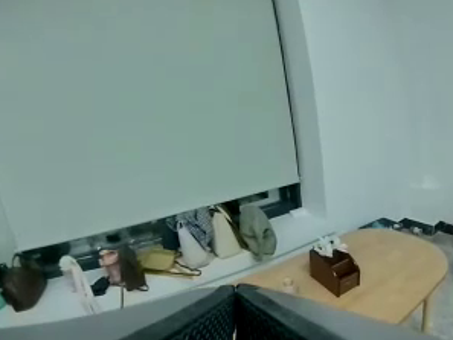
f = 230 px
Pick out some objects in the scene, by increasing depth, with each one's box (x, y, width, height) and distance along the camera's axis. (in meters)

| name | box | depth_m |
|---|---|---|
| brown tissue box | [310, 250, 50, 47] | 0.724 |
| dark brown handbag | [119, 245, 29, 46] | 0.955 |
| yellow handbag | [137, 247, 64, 30] | 1.117 |
| beige bag | [212, 206, 29, 53] | 1.140 |

